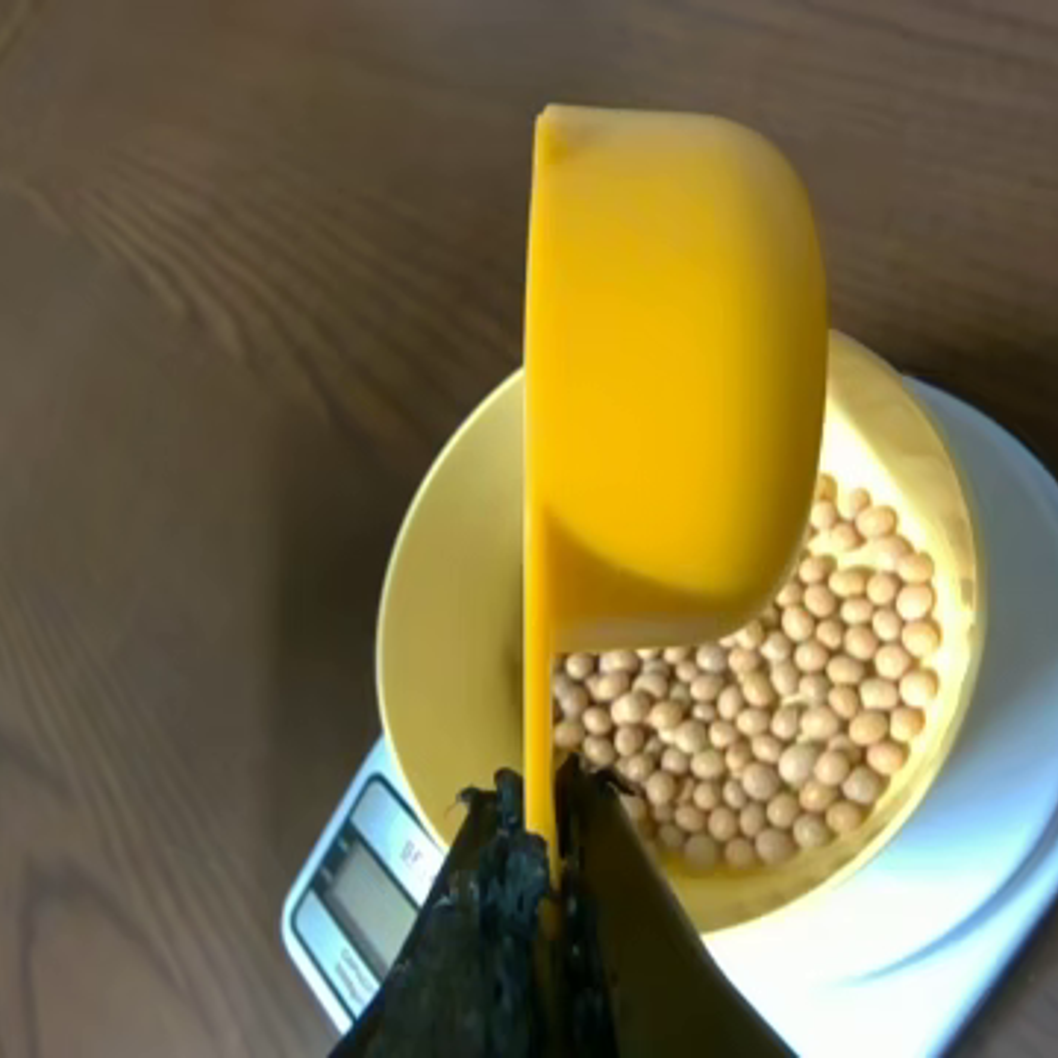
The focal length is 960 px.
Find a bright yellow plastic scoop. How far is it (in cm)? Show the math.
Location: (674, 260)
Opposite edges: (528, 477), (813, 480)
Span in pixels = √((813 − 528)² + (480 − 477)²) = 285 px
Actual span ≈ 3.0 cm
Depth = focal length × actual span / span in pixels = 960 × 3.0 / 285 = 10.1 cm
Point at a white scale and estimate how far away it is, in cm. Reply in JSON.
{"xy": [868, 985], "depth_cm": 18.5}
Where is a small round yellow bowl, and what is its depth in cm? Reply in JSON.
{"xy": [451, 589], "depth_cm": 21.2}
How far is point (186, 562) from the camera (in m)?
0.387
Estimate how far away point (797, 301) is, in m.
0.098
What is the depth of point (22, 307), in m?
0.555
